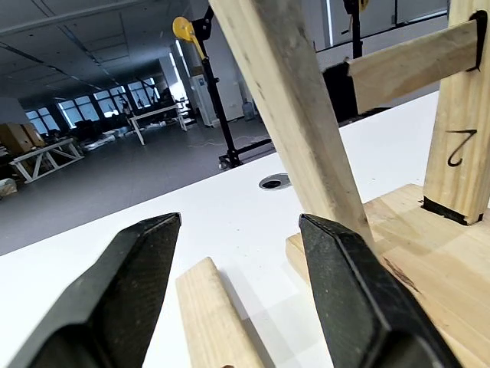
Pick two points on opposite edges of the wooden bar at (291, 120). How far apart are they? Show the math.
Actual span: about 3.1 cm
Edge pixels: (269, 131), (331, 103)
Apparent span = sqrt((331 - 269)^2 + (131 - 103)^2) = 68 px
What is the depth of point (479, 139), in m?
0.140
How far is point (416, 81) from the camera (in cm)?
11.9
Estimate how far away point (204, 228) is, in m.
0.297
